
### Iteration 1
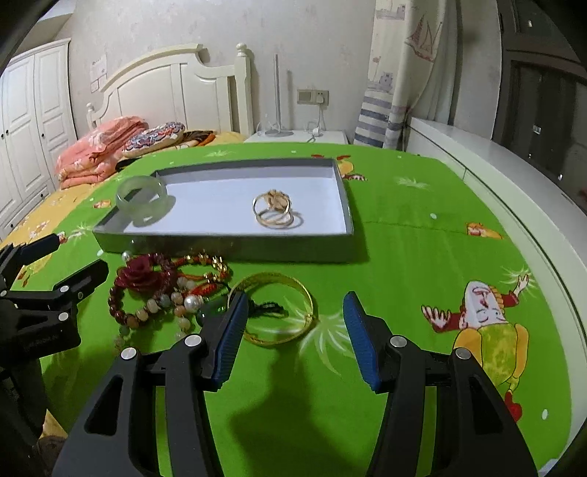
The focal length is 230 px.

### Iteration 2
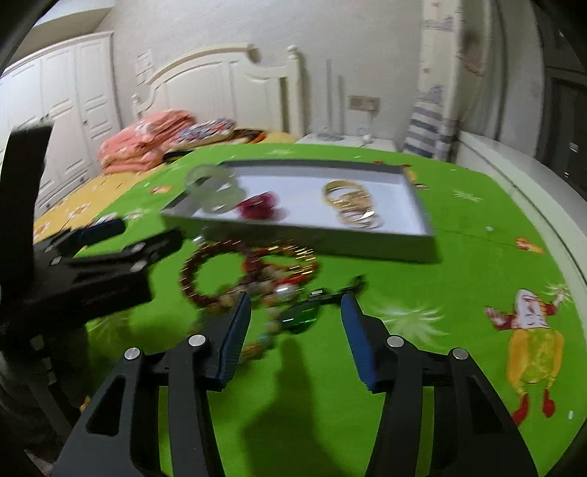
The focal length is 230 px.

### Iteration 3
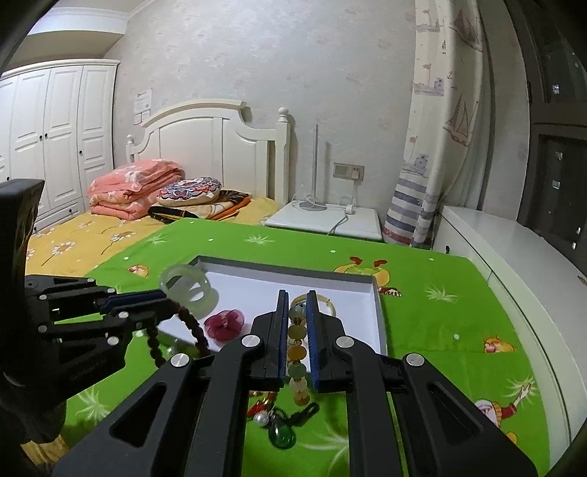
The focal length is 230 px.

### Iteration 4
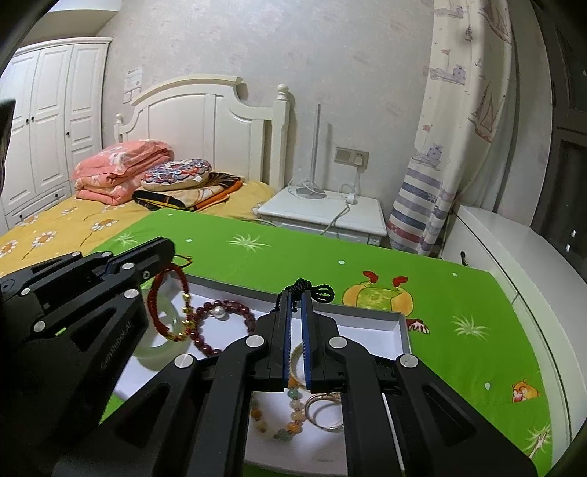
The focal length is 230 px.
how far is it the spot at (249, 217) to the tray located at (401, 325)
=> 0.793 m
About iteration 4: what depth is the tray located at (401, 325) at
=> 0.216 m
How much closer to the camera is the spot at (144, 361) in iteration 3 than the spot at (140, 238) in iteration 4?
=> 0.185 m
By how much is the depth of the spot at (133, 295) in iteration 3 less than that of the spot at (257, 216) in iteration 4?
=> 0.798 m
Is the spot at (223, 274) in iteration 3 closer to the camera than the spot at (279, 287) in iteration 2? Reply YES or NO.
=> NO
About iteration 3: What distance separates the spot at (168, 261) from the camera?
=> 0.399 m
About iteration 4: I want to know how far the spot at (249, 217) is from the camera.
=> 0.923 m
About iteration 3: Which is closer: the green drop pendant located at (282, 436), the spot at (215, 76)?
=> The green drop pendant located at (282, 436)
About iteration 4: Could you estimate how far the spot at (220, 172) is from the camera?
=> 1.296 m
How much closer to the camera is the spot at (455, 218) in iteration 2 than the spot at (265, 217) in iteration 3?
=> 0.899 m
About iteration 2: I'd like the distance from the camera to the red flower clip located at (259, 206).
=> 0.241 m
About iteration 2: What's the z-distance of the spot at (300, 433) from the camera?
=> 0.094 m
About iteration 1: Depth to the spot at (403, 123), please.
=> 0.643 m
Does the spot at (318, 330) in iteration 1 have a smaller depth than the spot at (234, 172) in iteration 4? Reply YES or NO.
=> YES
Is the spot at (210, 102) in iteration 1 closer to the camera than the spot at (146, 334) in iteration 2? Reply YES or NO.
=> NO
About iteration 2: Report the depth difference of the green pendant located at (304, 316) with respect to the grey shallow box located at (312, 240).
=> -0.043 m
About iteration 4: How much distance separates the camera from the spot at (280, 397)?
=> 0.165 m
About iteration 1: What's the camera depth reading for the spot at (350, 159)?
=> 0.389 m
